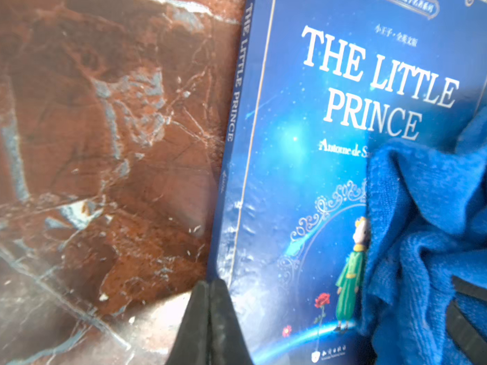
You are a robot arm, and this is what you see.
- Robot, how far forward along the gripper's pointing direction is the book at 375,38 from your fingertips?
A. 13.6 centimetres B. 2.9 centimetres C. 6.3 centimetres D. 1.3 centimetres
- C
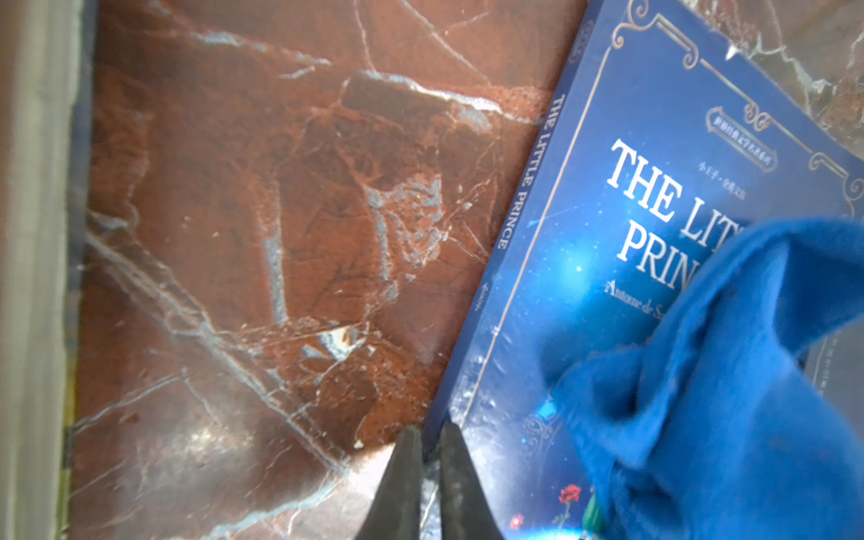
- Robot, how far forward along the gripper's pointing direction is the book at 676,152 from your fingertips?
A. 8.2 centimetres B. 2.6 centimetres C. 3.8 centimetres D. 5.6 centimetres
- D
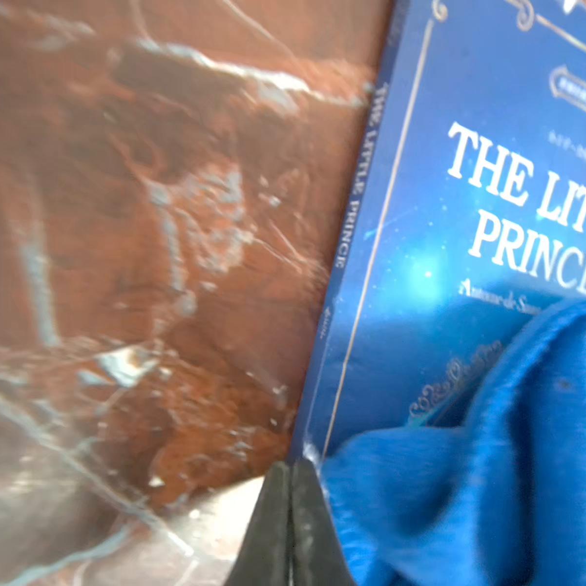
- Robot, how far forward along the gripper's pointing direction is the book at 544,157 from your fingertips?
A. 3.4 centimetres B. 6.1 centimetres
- B
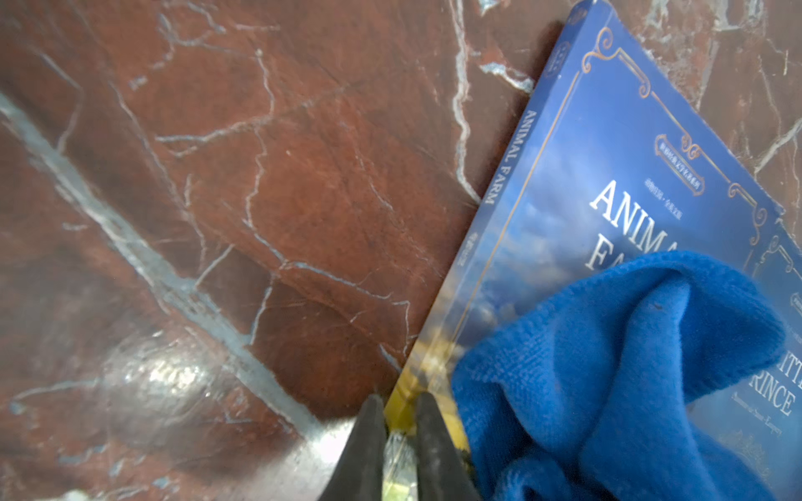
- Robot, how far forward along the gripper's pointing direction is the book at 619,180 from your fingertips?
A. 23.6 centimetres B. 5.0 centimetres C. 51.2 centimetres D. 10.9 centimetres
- B
